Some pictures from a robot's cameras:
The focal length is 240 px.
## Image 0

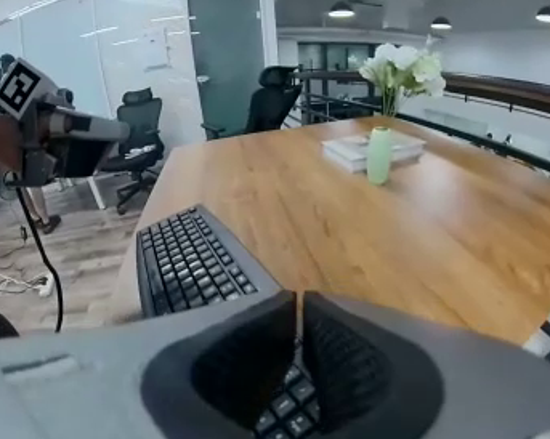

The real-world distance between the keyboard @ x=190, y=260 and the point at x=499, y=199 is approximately 609 millimetres.
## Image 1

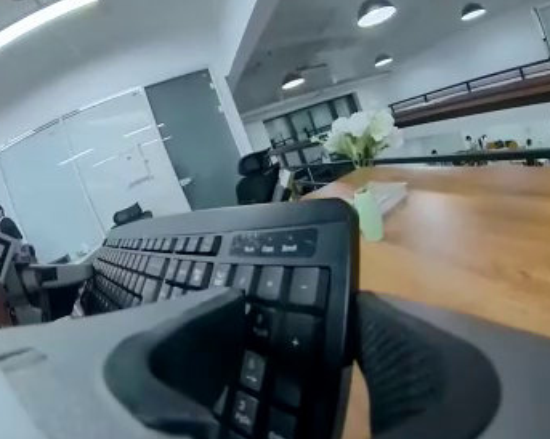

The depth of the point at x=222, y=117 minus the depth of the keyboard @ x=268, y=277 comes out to 2865 millimetres.
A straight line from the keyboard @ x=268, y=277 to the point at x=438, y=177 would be 811 millimetres long.
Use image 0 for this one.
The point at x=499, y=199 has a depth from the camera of 396 millimetres.
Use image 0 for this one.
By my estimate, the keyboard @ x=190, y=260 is 348 millimetres from the camera.
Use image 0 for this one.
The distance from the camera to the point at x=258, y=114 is 1584 millimetres.
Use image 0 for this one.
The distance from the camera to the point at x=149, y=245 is 396 millimetres.
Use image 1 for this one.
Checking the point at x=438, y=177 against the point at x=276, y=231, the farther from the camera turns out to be the point at x=438, y=177.
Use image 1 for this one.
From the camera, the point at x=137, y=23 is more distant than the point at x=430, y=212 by 1697 millimetres.
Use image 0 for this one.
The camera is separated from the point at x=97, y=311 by 1217 millimetres.
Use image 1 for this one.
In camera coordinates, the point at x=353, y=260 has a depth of 106 millimetres.
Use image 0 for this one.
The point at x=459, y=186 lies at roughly 461 millimetres from the camera.
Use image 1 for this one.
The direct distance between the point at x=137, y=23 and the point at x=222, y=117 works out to 1710 millimetres.
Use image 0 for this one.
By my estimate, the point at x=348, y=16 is 4017 millimetres from the camera.
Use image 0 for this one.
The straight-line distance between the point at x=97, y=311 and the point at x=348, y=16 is 6295 millimetres.
